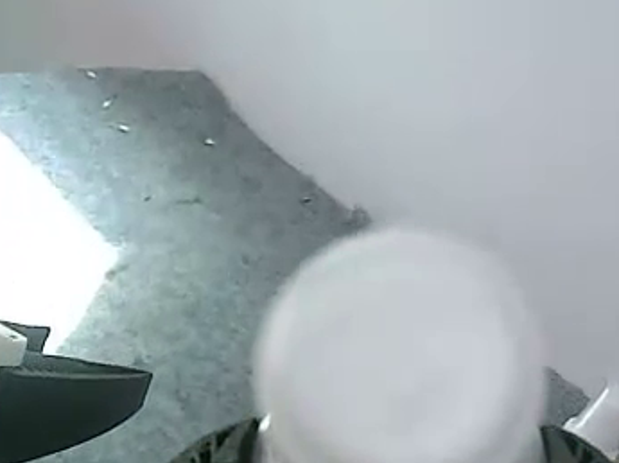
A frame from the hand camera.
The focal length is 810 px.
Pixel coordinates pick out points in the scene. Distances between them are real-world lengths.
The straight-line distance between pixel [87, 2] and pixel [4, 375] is 81.1 cm.
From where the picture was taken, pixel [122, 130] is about 63.5 cm away.
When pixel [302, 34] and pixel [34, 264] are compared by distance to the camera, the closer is pixel [34, 264].
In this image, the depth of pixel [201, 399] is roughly 41.6 cm.
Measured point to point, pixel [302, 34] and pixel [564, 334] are 33.2 cm apart.
